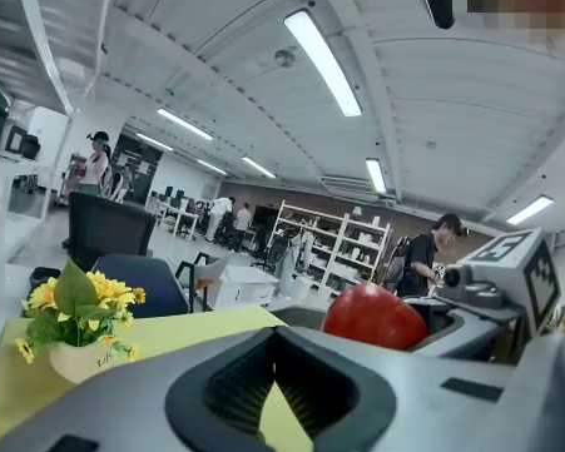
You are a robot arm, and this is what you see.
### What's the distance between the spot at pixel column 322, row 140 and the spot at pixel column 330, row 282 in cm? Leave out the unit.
311

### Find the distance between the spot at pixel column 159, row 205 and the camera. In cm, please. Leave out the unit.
445

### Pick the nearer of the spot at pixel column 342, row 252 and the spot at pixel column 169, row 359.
spot at pixel column 169, row 359

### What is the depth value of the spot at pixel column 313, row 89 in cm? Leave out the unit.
217

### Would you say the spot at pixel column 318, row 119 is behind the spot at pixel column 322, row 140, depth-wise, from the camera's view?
No.

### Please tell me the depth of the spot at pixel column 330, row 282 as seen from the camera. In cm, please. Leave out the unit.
437

